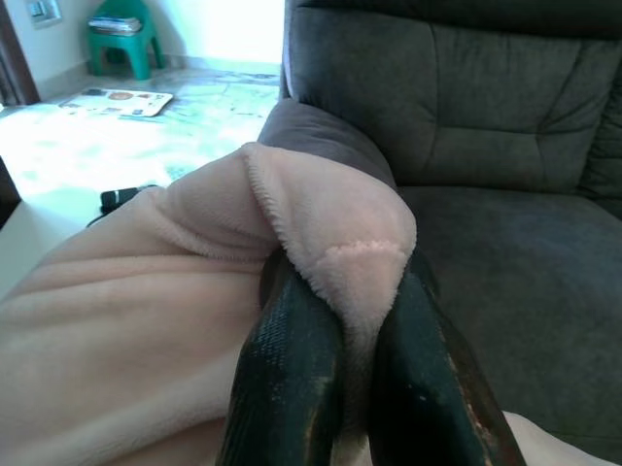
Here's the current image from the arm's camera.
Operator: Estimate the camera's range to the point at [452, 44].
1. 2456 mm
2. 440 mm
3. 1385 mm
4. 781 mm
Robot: 4
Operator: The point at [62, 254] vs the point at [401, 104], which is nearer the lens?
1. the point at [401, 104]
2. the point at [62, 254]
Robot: 2
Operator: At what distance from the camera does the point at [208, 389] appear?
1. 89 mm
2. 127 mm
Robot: 1
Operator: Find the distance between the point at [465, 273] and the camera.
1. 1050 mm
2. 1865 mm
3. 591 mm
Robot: 3
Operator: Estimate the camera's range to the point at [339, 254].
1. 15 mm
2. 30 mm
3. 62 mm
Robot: 3
